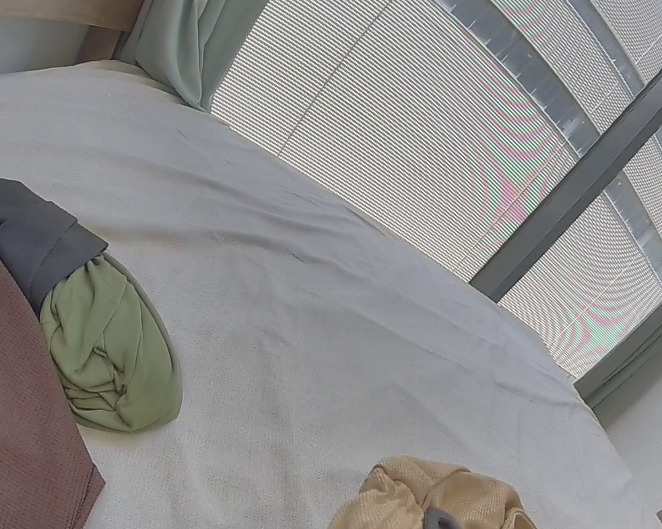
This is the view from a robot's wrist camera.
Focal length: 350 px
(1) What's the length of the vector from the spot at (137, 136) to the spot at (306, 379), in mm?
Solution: approx. 529 millimetres
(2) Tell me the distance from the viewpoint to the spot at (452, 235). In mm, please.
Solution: approx. 1371 millimetres
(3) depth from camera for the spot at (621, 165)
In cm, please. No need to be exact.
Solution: approx. 111 centimetres
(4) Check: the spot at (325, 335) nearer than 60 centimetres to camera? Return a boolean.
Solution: true
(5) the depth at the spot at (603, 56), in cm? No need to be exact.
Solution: approx. 105 centimetres
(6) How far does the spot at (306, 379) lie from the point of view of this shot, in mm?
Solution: approx. 358 millimetres
